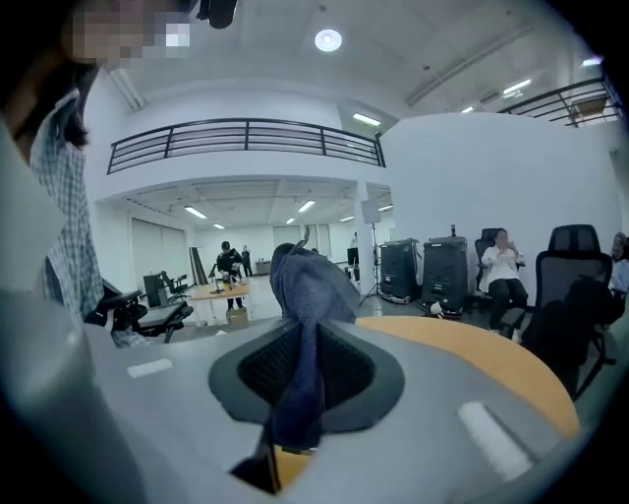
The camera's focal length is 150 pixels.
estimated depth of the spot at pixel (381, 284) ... 2.36 metres
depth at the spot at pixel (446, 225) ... 1.82 metres
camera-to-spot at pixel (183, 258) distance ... 4.42 metres
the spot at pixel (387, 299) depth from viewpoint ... 2.20 metres
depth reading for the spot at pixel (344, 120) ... 3.65 metres
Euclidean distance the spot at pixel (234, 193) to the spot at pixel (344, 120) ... 3.88 metres
